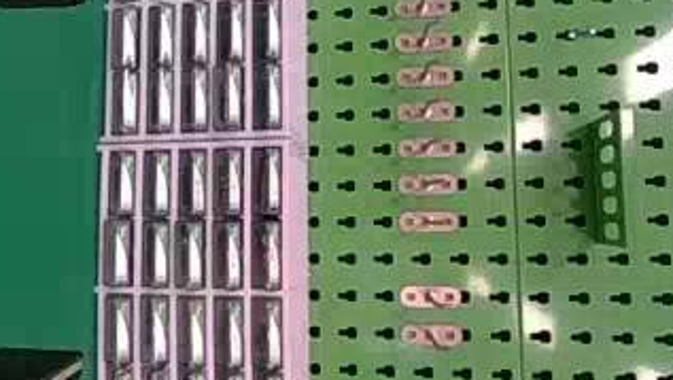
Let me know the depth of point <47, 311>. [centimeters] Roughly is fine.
42cm
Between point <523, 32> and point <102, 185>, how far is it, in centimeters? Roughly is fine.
57cm
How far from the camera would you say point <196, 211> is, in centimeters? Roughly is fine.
49cm
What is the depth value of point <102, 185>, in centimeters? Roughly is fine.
51cm
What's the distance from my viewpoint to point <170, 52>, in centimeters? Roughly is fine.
51cm
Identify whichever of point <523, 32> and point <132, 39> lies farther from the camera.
point <523, 32>
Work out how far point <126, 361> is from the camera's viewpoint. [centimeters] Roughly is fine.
49cm
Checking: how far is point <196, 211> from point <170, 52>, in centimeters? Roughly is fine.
19cm
